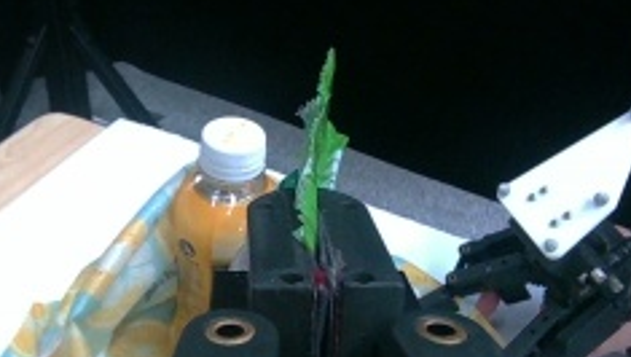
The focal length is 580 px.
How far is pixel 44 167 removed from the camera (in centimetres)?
50.9

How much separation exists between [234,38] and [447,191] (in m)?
0.667

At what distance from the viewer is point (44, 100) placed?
1606mm

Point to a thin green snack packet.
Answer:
(320, 151)

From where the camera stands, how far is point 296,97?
4.960 feet

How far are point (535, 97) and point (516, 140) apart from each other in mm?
112

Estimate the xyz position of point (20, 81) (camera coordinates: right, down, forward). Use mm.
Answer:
(-711, -234, 1348)

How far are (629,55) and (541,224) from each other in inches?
36.97

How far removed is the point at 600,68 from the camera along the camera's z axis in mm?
1156

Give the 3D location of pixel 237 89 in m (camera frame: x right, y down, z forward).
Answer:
(-0.211, -0.235, 1.563)

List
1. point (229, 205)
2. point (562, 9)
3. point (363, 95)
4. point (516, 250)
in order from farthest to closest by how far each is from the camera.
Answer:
point (363, 95)
point (562, 9)
point (516, 250)
point (229, 205)

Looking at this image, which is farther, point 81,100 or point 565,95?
point 81,100

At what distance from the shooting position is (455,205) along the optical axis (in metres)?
1.517

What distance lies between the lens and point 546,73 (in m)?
1.209

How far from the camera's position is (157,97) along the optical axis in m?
1.692

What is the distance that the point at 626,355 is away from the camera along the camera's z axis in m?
0.422

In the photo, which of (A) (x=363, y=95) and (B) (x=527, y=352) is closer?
(B) (x=527, y=352)

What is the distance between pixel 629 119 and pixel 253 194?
19.7 centimetres
